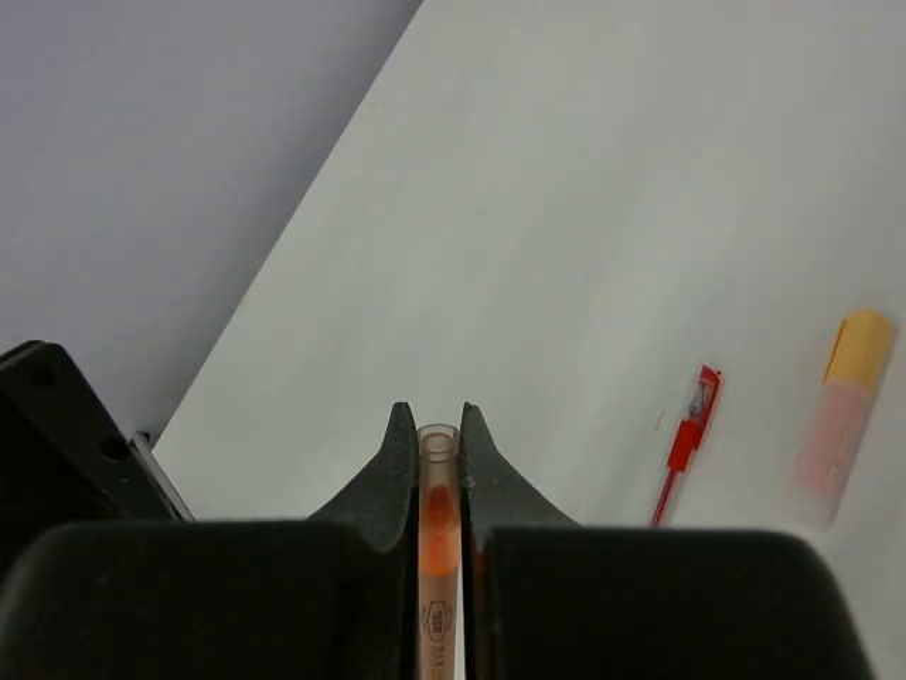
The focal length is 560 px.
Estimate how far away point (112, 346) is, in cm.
65.5
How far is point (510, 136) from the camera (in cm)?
51.9
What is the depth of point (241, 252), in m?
0.72
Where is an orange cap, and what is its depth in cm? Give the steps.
Location: (867, 332)
Endpoints: (851, 379), (874, 312)
Span in pixels = √((874 − 851)² + (379 − 312)²) = 71 px
Physical span ≈ 3.8 cm
Distance = focal length × physical span / span in pixels = 560 × 3.8 / 71 = 30.0 cm
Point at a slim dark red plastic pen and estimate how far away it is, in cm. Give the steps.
Location: (690, 435)
Endpoints: (662, 520), (712, 368)
Span in pixels = √((712 − 662)² + (520 − 368)²) = 160 px
Physical span ≈ 9.5 cm
Distance = focal length × physical span / span in pixels = 560 × 9.5 / 160 = 33.2 cm
